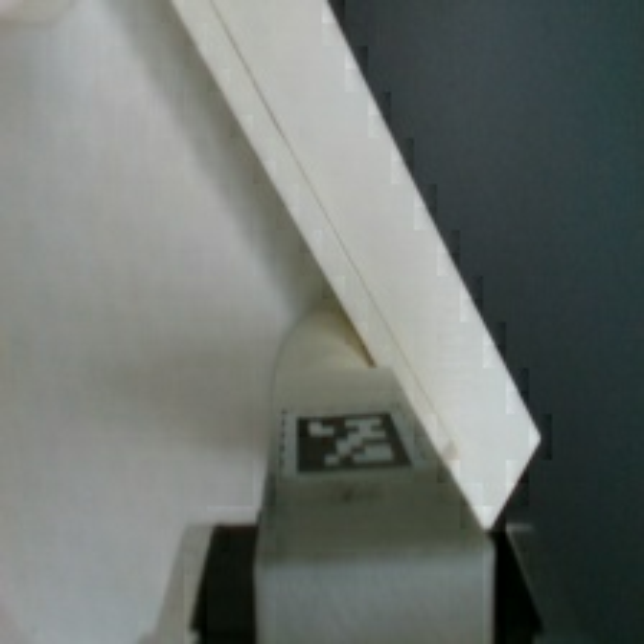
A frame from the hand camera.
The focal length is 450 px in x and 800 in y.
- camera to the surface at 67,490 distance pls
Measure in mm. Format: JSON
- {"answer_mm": 148}
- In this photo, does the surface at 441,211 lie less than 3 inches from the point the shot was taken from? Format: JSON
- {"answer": false}
